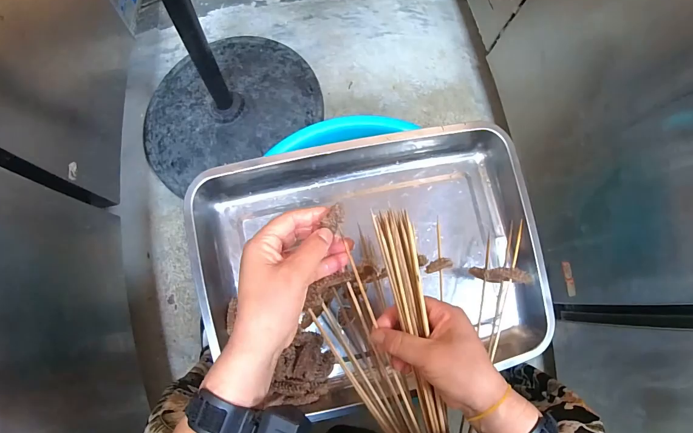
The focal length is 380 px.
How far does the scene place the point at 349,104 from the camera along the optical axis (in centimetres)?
83.9

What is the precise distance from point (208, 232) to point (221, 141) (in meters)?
0.406

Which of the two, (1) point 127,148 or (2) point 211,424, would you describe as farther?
(1) point 127,148

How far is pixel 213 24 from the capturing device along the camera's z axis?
0.840 meters

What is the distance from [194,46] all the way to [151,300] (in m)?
0.531

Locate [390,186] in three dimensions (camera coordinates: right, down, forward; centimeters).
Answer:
(5.3, -3.6, 45.2)

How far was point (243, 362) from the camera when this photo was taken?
252 millimetres

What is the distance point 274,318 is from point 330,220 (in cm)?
9.9

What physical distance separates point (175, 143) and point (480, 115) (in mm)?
714

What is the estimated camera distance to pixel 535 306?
403 millimetres

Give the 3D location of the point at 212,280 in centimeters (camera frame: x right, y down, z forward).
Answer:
(-14.8, 6.9, 38.8)

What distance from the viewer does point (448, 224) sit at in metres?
0.449

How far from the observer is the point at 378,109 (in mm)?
835

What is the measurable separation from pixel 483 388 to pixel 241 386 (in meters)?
0.184

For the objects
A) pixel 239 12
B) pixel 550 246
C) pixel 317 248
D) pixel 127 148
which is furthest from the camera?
pixel 239 12

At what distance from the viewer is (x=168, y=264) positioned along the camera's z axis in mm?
750

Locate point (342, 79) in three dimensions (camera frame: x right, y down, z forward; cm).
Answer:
(-1.3, -32.7, 85.3)

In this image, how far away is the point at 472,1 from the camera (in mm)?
769

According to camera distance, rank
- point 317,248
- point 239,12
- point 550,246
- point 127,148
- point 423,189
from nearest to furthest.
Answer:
point 317,248 → point 423,189 → point 550,246 → point 127,148 → point 239,12

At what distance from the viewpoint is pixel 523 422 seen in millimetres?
242

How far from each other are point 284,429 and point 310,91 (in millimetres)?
711

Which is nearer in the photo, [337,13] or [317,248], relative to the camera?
[317,248]

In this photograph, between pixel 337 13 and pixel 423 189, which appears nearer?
pixel 423 189
